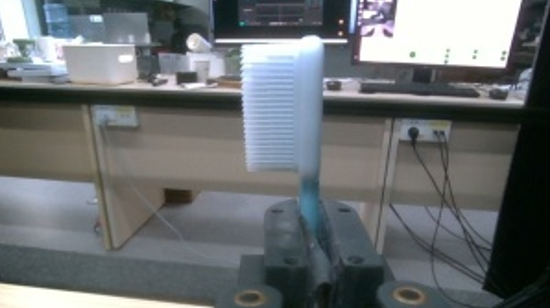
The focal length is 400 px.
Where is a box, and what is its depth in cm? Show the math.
Position in the image: (100, 63)
Endpoints: (67, 64), (135, 64)
Apparent size = 135 - 67 = 68 px
Physical size ≈ 24.8 cm
Depth = focal length * physical size / apparent size = 400 * 24.8 / 68 = 145.9 cm
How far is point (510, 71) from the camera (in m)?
1.554
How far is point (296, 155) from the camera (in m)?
0.098
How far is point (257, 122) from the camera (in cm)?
9.6
